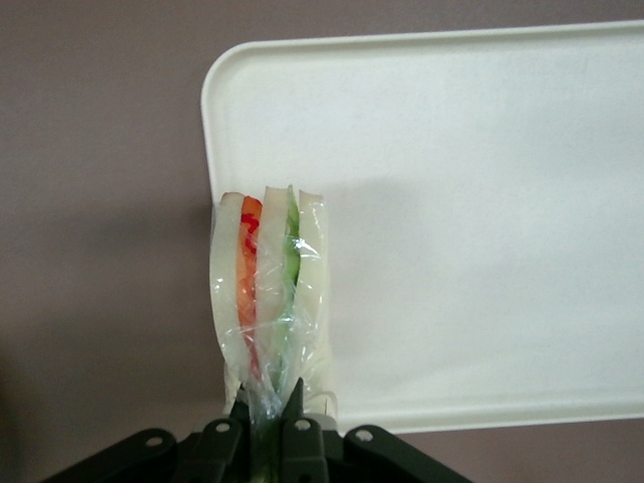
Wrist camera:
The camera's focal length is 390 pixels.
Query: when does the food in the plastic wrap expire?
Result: Can't tell the expiry date from this photo.
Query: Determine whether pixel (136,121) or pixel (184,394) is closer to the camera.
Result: Pixel (136,121) is in front.
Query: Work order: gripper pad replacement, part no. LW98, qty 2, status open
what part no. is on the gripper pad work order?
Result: LW98
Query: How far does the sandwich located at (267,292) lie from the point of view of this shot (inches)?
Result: I'd say 5 inches.
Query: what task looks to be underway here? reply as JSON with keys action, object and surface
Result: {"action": "picking up or placing", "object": "wrapped sandwich", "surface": "white tray"}
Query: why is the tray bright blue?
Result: It's not blue, it's white.
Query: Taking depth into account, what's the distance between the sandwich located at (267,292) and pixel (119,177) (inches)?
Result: My estimate is 7 inches.
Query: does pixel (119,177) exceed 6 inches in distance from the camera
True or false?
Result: True
